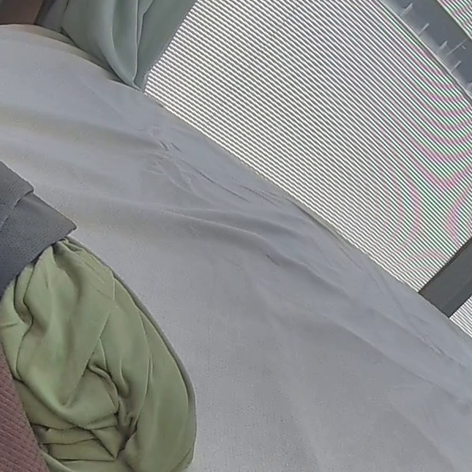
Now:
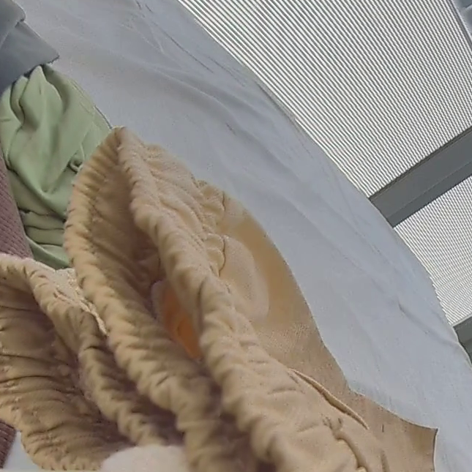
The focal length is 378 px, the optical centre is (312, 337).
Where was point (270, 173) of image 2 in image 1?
[318, 299]
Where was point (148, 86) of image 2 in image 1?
[180, 234]
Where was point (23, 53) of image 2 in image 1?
[25, 238]
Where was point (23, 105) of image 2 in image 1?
[29, 303]
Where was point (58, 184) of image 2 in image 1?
[77, 394]
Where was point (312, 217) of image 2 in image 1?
[368, 336]
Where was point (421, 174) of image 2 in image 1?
[467, 258]
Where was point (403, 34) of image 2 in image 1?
[422, 125]
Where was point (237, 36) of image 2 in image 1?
[265, 158]
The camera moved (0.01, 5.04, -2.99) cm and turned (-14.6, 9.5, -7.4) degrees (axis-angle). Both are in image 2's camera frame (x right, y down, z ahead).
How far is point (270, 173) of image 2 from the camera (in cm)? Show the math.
Match in image 1: (318, 299)
Lens distortion: too large to triangulate
Depth by eye: about 53.5 cm
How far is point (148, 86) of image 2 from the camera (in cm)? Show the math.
Match in image 1: (180, 234)
Lens distortion: too large to triangulate
Depth by eye: about 33.9 cm
